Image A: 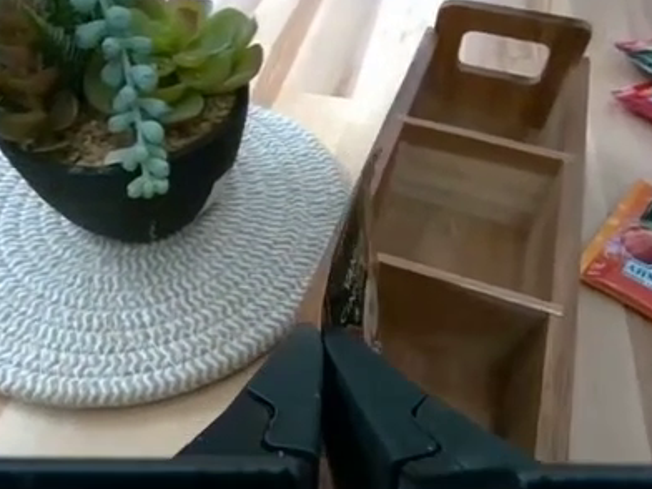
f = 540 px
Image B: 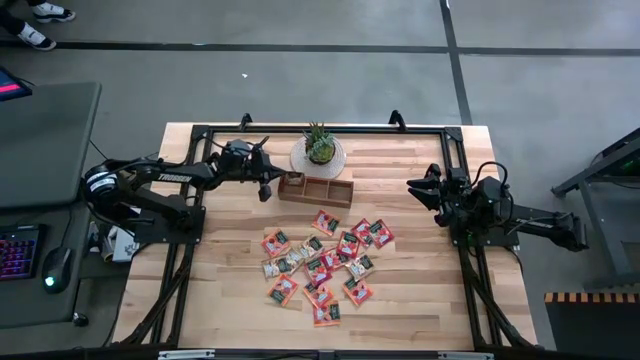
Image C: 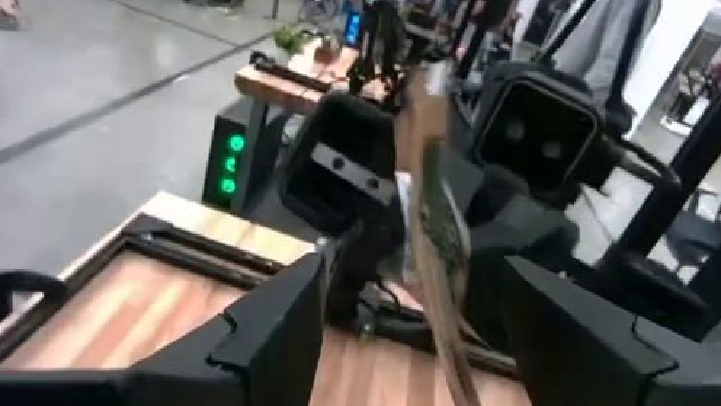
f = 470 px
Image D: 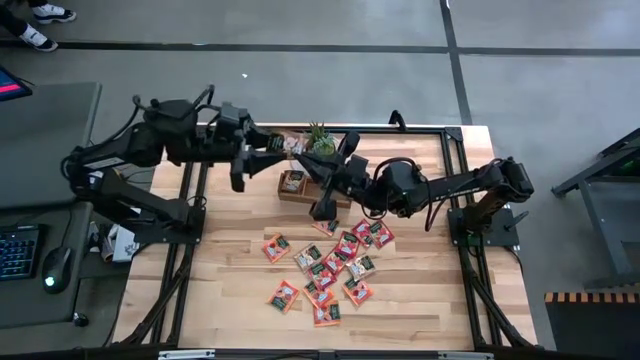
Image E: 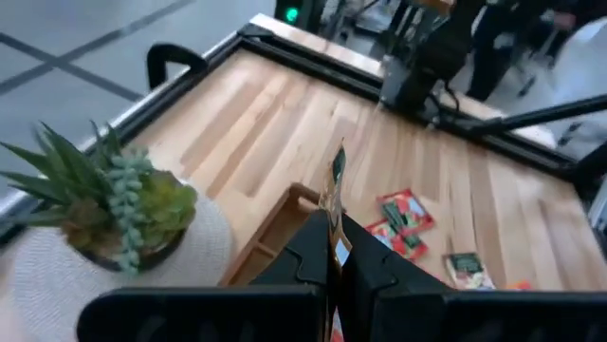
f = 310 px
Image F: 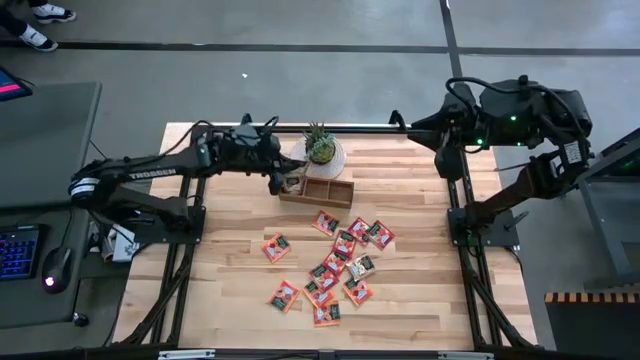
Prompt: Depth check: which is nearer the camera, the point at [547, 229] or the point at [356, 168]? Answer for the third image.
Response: point at [547, 229]

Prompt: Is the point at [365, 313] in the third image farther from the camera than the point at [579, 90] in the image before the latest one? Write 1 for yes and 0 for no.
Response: 0

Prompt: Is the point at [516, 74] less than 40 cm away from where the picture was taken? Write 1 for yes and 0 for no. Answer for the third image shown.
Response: 1

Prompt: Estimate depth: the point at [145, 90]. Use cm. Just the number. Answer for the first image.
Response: 17.0

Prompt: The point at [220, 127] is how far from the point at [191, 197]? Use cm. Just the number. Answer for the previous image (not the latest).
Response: 20.9

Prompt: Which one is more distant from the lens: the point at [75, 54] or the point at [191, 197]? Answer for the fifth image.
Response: point at [75, 54]

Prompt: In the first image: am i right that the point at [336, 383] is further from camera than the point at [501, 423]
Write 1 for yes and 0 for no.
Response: 0

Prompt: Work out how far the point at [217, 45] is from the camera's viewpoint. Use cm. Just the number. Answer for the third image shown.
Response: 429.2

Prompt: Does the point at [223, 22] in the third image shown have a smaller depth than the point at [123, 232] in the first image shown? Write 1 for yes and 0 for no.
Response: 0

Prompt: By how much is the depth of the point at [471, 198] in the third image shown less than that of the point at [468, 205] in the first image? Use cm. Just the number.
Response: 5.6

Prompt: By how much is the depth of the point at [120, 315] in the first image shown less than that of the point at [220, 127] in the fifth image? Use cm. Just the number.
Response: 26.6

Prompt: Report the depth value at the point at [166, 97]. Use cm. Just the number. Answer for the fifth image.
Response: 46.9

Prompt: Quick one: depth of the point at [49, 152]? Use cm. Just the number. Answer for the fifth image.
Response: 22.2

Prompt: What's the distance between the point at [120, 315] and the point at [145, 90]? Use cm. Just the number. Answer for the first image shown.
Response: 8.6

